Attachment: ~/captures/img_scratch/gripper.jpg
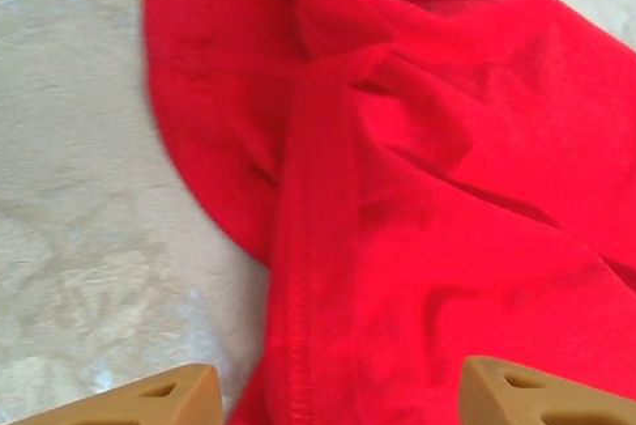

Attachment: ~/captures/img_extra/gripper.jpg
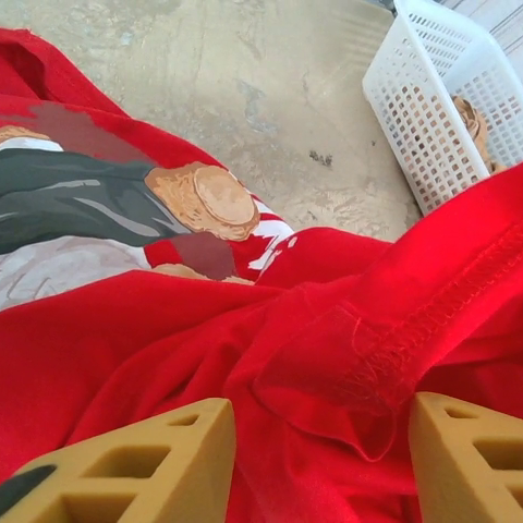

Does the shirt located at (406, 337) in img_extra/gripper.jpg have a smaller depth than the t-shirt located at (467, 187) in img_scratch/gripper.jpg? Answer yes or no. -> Yes.
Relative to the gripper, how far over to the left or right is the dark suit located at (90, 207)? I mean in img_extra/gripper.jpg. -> Left by 119 mm.
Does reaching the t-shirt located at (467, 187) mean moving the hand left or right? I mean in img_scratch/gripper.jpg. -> Right.
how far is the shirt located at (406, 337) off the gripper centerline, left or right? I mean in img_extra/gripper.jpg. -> Right by 20 mm.
